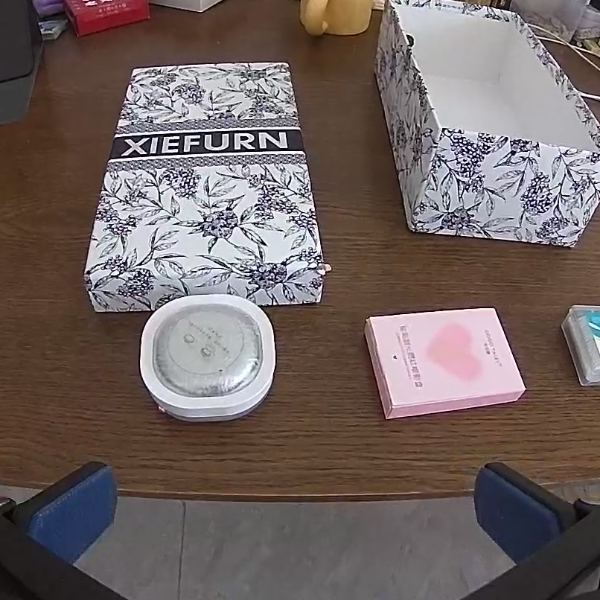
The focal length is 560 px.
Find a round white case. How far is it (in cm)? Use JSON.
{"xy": [208, 359], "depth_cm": 31.6}
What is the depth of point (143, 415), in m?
0.331
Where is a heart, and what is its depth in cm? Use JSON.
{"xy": [444, 361], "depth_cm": 34.5}
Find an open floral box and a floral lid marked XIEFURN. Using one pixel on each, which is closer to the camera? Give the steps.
Open floral box: at (490, 120), depth ≈ 53.6 cm
Floral lid marked XIEFURN: at (210, 185), depth ≈ 39.8 cm
Comparison: 39.8 < 53.6
Closer: floral lid marked XIEFURN
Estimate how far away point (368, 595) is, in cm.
91.8
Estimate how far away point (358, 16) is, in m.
0.626
